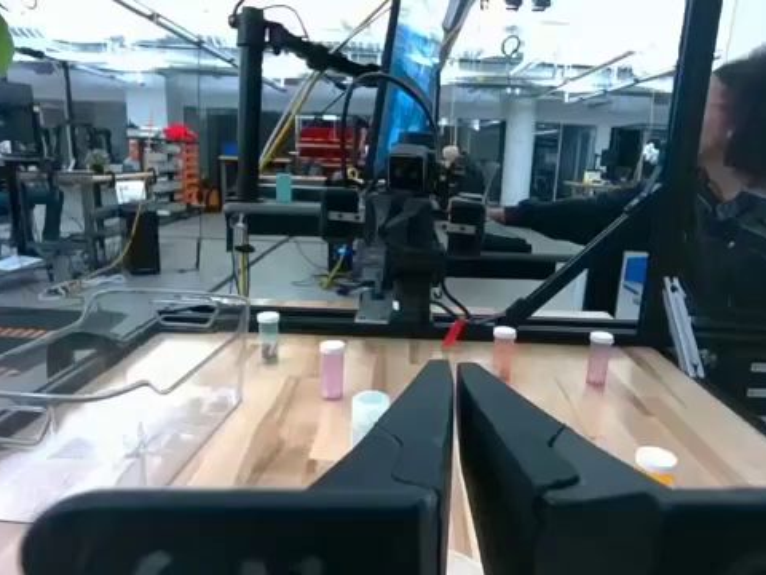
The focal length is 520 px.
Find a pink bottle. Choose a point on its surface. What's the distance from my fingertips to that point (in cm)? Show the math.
Where the fingertips would meet: pixel (456, 382), depth ~ 11.0 cm
Pink bottle: pixel (331, 384), depth ~ 43.8 cm
Ahead = object depth - fingertip depth = 43.8 - 11.0 = 32.8 cm
Right of the fingertips ~ -7.5 cm
Down from the fingertips ~ 5.9 cm
Straight-line distance = sqrt(ahead**2 + right**2 + down**2) = sqrt(32.8**2 + (-7.5)**2 + 5.9**2) = 34.2 cm
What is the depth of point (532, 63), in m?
3.506
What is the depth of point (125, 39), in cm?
358.2
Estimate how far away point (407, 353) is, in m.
0.510
